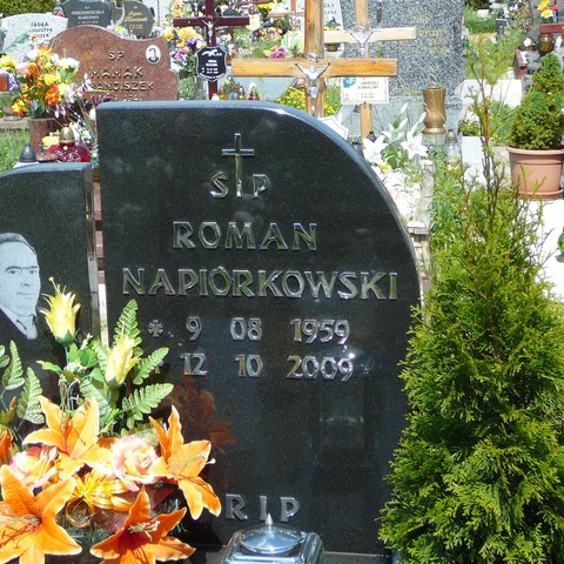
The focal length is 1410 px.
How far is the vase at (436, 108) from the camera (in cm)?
800.0
